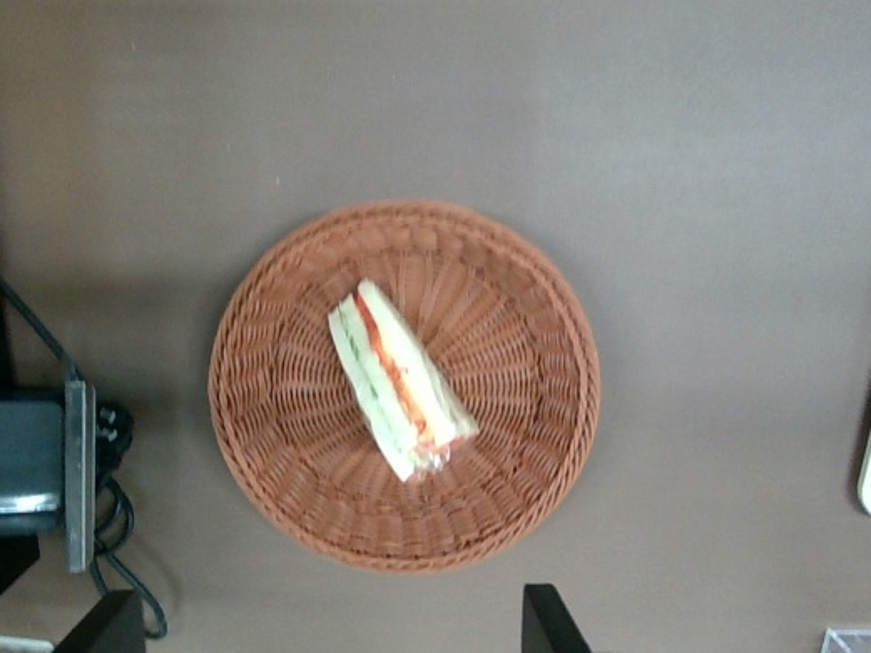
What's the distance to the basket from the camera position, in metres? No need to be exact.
About 0.52 metres
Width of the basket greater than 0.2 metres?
Yes
